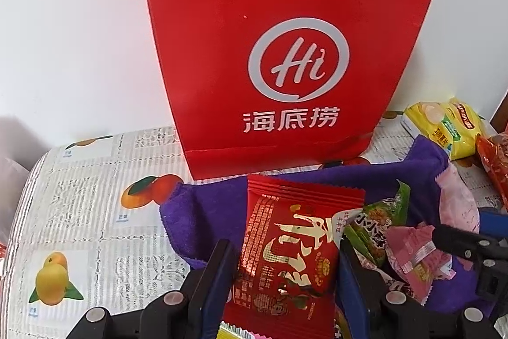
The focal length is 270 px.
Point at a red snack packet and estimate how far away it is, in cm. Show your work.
Location: (282, 290)
Edges: (242, 252), (335, 269)
Apparent size = √((335 − 242)² + (269 − 252)²) = 95 px
True size ≈ 4.0 cm
Depth = focal length × true size ÷ apparent size = 270 × 4.0 ÷ 95 = 11.4 cm
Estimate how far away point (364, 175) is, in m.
0.30
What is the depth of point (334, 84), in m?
0.23
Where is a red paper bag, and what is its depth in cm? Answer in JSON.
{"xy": [286, 27], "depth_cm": 17.6}
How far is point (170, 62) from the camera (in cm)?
18.2
